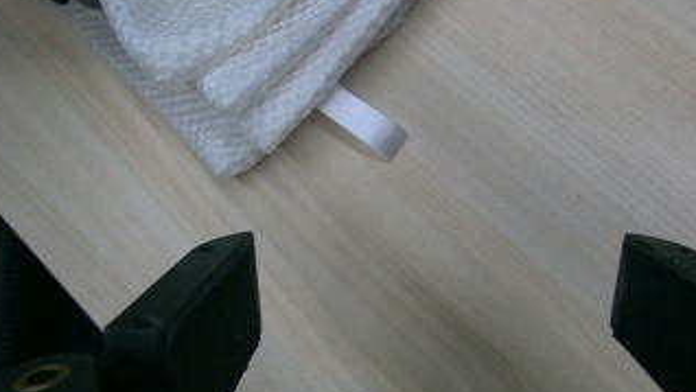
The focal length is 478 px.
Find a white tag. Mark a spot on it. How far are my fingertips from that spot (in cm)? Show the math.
Where the fingertips would meet: pixel (432, 256), depth ≈ 11.2 cm
White tag: pixel (364, 119), depth ≈ 15.0 cm
Forward = object depth − fingertip depth = 15.0 − 11.2 = 3.8 cm
Right of the fingertips ≈ -1.9 cm
Down from the fingertips ≈ -4.1 cm
Total distance = √(forward² + right² + down²) = √(3.8² + (-1.9)² + (-4.1)²) = 5.9 cm
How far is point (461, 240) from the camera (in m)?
0.145
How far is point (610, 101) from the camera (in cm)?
14.5
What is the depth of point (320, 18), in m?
0.140
